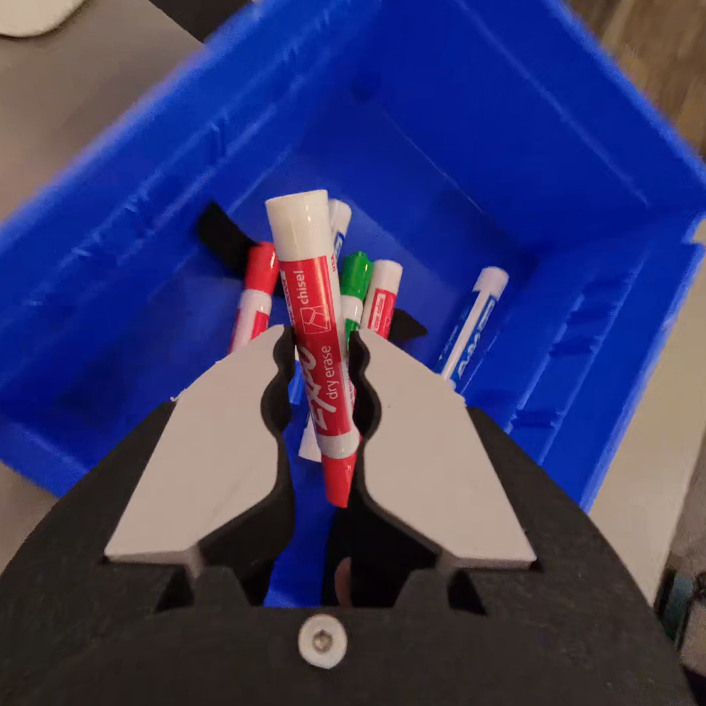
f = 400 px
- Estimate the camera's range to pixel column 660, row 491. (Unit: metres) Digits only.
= 0.321
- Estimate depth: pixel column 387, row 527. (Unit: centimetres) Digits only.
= 6.7
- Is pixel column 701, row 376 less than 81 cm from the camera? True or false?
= true
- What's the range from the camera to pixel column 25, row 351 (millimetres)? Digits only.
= 136
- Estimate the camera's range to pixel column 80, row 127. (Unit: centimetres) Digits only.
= 20.6
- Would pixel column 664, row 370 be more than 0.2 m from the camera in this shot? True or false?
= true
